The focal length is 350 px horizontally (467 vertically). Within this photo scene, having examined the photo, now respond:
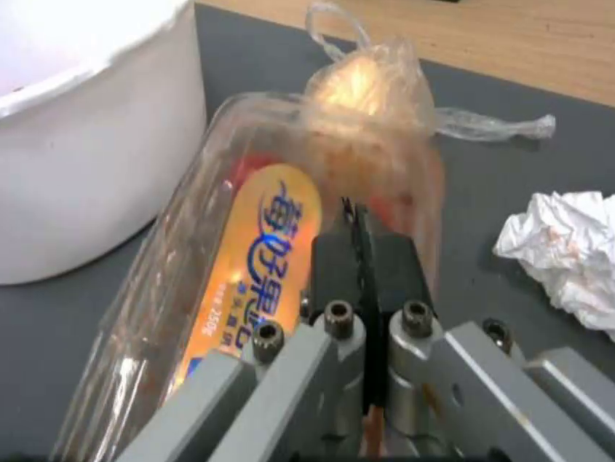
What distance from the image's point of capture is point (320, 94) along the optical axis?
0.227 metres

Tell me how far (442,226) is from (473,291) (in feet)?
0.125

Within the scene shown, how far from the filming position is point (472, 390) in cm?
7.0

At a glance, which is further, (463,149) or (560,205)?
(463,149)

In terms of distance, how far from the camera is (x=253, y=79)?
1.194 feet

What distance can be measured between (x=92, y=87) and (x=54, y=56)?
197 millimetres

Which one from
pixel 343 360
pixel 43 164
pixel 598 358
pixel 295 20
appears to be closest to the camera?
pixel 343 360

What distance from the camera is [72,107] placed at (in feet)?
0.595

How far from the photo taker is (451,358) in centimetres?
7.5

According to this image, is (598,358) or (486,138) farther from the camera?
(486,138)

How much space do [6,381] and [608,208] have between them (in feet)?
0.965

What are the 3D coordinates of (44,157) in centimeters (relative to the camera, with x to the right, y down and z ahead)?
(-13.1, -2.7, 18.3)

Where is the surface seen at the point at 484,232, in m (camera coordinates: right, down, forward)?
(0.103, 0.000, 0.200)

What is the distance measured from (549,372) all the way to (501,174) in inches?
6.98

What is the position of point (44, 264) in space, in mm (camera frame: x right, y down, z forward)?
(-153, 15, 215)

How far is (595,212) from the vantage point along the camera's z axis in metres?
0.139

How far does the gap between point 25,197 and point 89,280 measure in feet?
0.166

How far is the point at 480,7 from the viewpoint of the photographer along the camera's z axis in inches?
15.68

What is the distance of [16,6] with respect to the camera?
30.6cm

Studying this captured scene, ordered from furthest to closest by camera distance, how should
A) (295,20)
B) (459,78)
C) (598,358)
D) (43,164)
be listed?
(295,20) > (459,78) > (43,164) > (598,358)

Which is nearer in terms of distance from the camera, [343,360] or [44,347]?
[343,360]

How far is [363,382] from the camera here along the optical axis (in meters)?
0.102

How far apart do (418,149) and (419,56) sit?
0.167 metres
